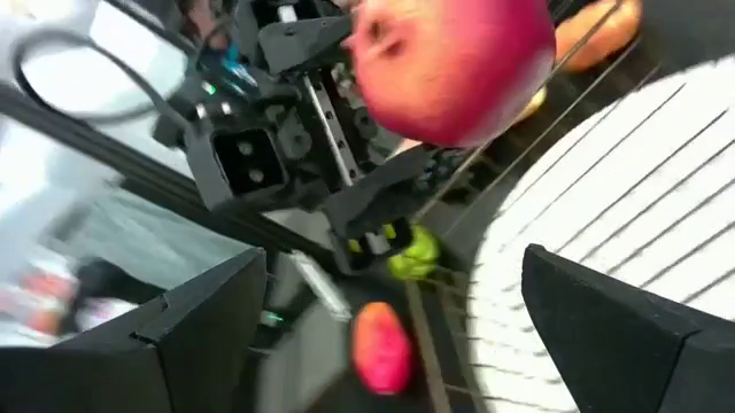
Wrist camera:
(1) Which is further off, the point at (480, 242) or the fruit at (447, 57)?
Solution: the point at (480, 242)
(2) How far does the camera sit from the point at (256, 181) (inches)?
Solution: 8.8 inches
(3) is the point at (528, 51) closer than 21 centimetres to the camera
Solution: yep
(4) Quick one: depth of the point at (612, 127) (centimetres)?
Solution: 37.1 centimetres
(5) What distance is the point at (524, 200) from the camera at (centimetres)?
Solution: 42.5 centimetres
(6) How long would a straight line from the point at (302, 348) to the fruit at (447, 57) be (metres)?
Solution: 0.687 metres
